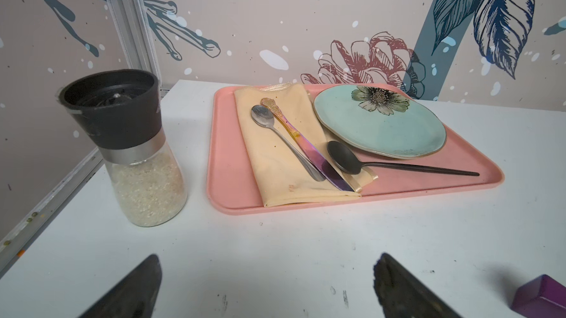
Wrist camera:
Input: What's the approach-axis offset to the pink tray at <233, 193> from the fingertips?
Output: Around 5.1 inches.
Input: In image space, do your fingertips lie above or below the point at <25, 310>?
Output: Above.
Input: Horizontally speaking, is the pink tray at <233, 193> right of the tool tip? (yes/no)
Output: No.
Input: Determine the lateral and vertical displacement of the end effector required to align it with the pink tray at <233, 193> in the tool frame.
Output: Left by 1.5 inches / down by 2.8 inches.
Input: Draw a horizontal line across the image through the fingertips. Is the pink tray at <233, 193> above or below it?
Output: Above.
